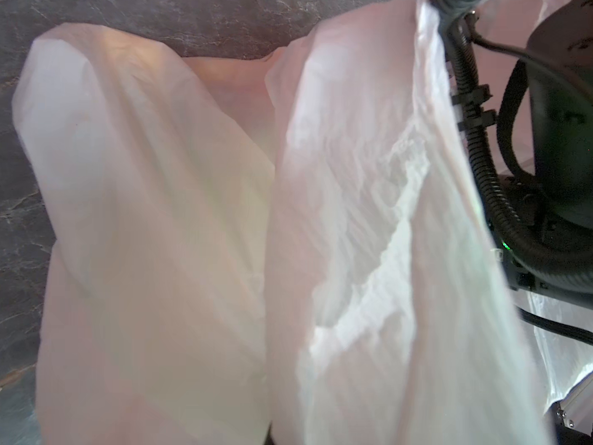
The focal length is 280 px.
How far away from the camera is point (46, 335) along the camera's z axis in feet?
0.57

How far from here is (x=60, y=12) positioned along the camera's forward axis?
0.660 feet

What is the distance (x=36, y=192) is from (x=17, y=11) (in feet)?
0.38

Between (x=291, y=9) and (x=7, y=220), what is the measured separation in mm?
298

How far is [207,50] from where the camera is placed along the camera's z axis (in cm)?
24.8

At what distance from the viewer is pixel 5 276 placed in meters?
0.17

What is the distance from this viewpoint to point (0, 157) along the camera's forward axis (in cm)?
17.9

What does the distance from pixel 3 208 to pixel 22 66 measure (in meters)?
0.09

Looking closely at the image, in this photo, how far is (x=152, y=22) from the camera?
23.0 centimetres

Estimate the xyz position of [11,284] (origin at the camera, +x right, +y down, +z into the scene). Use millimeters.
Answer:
(-168, 34, 174)

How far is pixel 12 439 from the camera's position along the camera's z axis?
0.17 meters

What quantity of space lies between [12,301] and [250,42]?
25.8 cm

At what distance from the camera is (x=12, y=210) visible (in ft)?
0.58

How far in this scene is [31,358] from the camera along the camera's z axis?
0.17m

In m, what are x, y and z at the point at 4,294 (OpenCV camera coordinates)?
(-0.171, 0.039, 0.172)

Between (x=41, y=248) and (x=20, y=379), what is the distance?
70 millimetres

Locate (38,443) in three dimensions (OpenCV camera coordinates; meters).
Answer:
(-0.148, 0.118, 0.172)

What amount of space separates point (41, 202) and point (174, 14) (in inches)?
6.78
